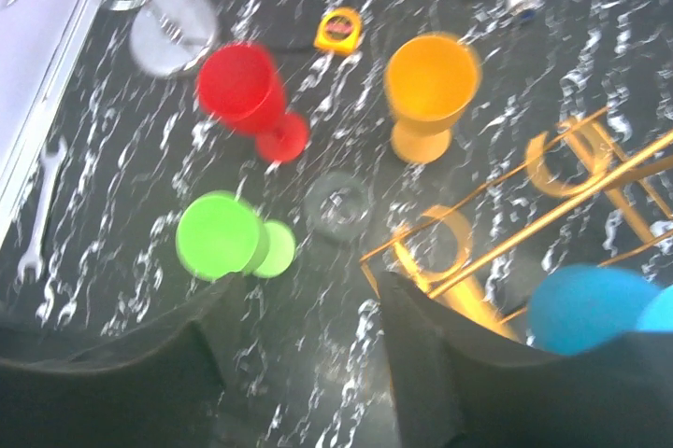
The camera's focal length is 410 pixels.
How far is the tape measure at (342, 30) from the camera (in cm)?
58.4
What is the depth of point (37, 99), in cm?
68.5
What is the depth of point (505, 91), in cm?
52.2
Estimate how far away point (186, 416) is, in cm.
9.2
